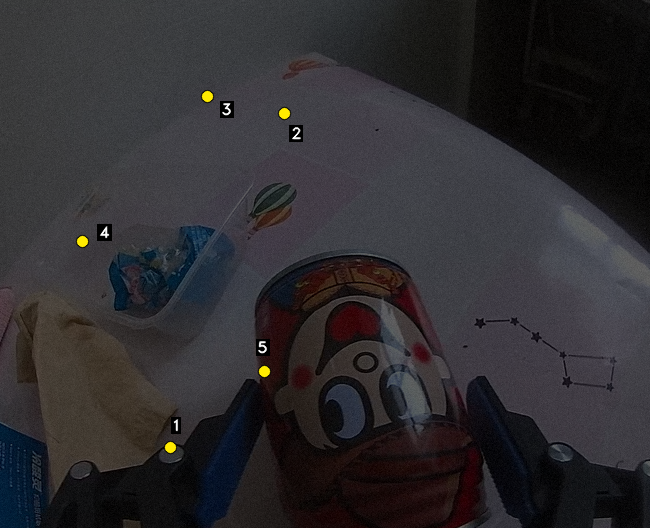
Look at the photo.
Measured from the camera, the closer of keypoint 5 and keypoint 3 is keypoint 5.
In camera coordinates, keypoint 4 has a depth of 264mm.
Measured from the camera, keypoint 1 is 73mm away.
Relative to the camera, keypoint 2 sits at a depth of 326mm.
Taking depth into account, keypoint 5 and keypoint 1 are 39mm apart.
